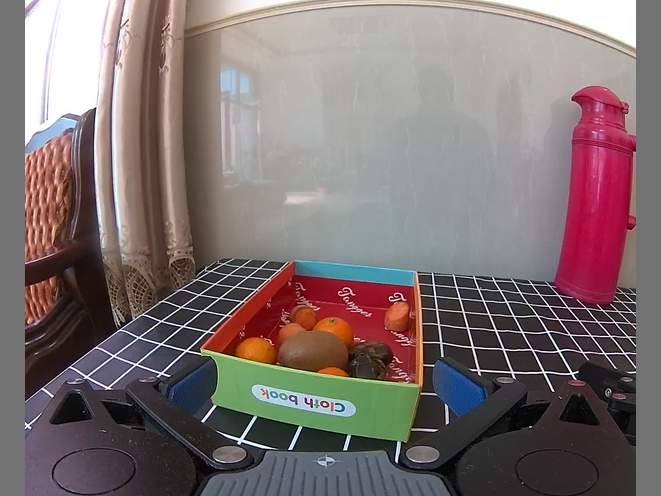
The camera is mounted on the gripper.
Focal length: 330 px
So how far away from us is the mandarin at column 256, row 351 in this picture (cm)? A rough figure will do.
27

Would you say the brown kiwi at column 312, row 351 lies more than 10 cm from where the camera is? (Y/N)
Y

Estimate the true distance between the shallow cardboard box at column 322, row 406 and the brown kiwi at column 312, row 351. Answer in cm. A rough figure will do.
6

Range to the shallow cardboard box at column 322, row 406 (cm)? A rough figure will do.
21

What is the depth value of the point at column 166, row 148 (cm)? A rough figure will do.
59

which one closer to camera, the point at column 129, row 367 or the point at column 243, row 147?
point at column 129, row 367

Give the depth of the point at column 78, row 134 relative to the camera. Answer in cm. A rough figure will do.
58

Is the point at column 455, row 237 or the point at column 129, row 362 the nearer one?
point at column 129, row 362

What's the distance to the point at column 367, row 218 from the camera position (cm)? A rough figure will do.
62

